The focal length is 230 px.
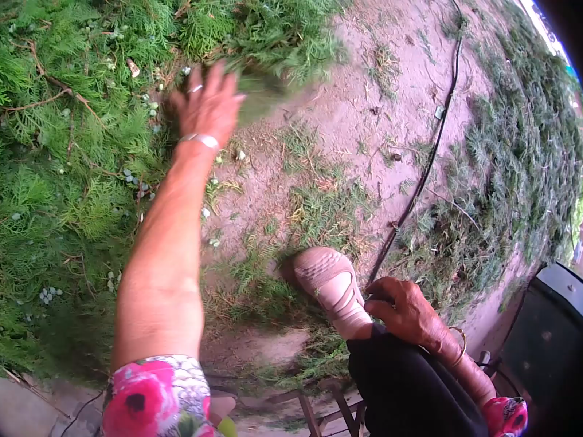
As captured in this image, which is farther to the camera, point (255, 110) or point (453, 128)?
point (453, 128)

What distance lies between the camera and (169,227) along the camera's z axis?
0.19 metres

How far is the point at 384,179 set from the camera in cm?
39.9

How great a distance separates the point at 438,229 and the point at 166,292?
0.53 metres

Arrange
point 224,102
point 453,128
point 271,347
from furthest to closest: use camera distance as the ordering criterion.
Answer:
point 271,347, point 453,128, point 224,102

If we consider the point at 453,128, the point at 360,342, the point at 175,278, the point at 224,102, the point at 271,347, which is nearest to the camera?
the point at 175,278

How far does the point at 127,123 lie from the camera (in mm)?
278

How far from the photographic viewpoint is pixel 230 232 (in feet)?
1.29

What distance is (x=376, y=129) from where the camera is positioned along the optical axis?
0.37 m

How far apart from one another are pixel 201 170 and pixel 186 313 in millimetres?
174

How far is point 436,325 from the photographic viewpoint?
8.28 inches

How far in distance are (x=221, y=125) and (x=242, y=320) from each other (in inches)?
15.15

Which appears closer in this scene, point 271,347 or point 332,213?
point 332,213

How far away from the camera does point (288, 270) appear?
16.66 inches

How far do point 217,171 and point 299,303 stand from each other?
1.011 feet

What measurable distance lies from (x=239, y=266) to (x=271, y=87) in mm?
325

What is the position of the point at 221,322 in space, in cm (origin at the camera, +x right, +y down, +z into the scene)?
(-15.1, 23.6, 44.7)

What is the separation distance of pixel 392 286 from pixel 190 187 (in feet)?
0.93

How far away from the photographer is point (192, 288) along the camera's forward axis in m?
0.19

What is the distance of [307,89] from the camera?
33.3 cm

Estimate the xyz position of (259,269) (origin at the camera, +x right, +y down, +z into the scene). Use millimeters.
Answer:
(-59, 97, 416)

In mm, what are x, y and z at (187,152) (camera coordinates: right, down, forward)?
(-131, -84, 256)
